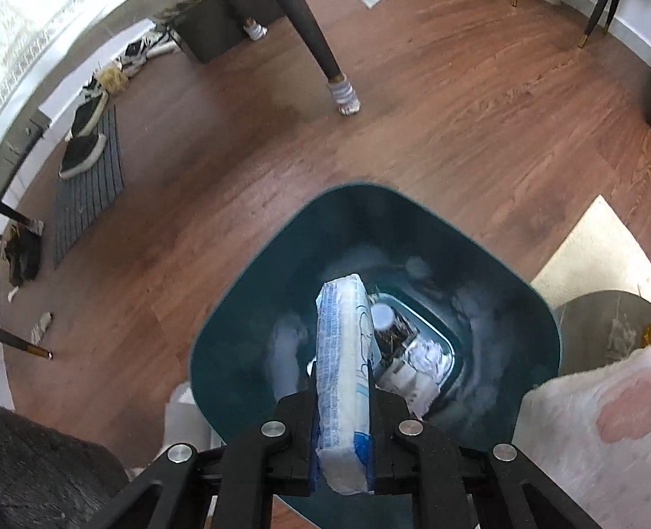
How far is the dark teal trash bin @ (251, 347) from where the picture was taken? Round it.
The dark teal trash bin @ (251, 347) appears at a camera distance of 29 centimeters.
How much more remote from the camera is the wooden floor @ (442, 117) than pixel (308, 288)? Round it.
The extra depth of the wooden floor @ (442, 117) over pixel (308, 288) is 23 centimeters.
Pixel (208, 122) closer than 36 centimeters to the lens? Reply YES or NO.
NO.
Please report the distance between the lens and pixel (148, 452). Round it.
Measured from the camera, pixel (148, 452) is 49 centimeters away.
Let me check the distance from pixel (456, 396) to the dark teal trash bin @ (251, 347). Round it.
The estimated distance from the dark teal trash bin @ (251, 347) to pixel (456, 396) is 29 centimeters.
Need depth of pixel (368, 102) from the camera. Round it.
The range from the camera to pixel (368, 102) is 60 centimeters.
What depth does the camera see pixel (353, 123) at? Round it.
The distance from the camera to pixel (353, 123) is 59 centimeters.
